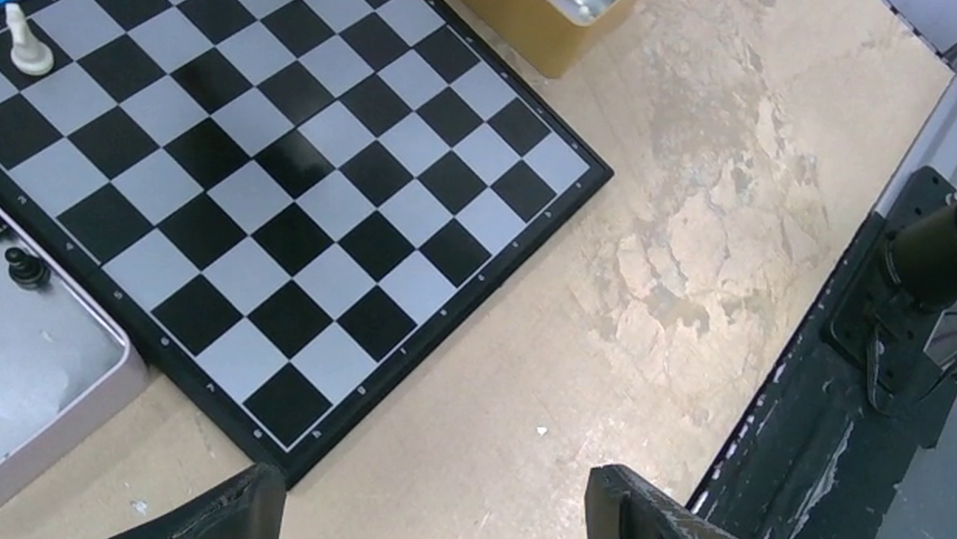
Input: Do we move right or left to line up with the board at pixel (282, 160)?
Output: left
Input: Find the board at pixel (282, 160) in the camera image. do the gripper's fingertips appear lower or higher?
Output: lower
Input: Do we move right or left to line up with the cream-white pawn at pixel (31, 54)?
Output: left
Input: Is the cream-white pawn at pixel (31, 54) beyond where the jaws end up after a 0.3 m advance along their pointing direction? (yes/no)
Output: no
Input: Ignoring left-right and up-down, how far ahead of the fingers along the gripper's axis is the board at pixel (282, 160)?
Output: 24.6 cm
